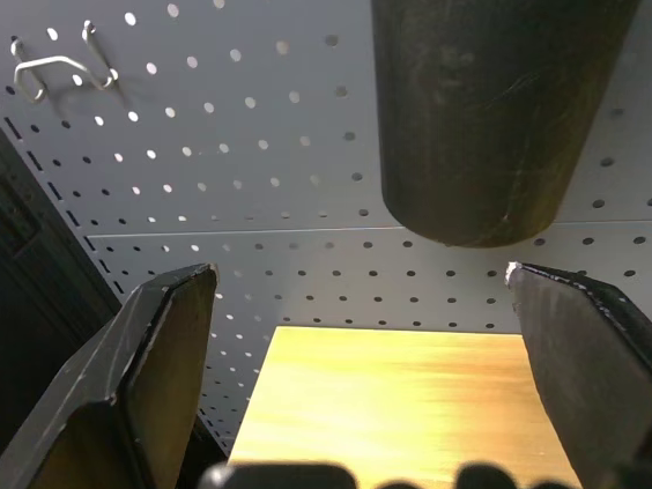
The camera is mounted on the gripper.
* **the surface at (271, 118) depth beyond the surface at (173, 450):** 16.5 centimetres
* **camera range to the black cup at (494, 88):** 11.3 centimetres
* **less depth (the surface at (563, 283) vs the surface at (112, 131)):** the surface at (563, 283)
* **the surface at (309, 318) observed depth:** 35.3 centimetres
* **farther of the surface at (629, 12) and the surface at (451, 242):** the surface at (451, 242)
